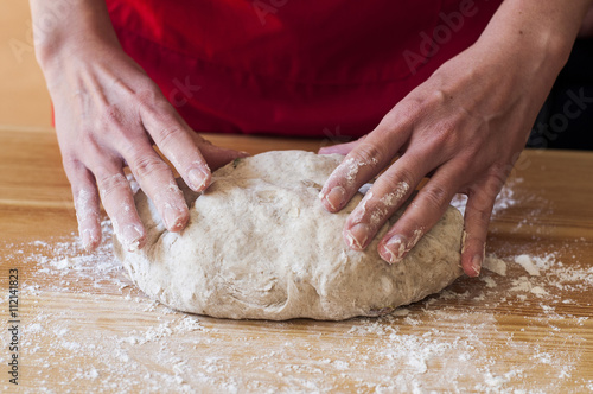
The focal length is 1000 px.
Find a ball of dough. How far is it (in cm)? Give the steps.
Location: (280, 248)
Edges: (114, 241), (458, 260)
Size in pixels = √((458 − 114)² + (260 − 241)²) = 345 px
True size ≈ 27.0 cm
Depth = focal length × true size / size in pixels = 1000 × 27.0 / 345 = 78.3 cm
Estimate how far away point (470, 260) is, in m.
0.817
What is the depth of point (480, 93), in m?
0.850
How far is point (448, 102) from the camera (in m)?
0.838
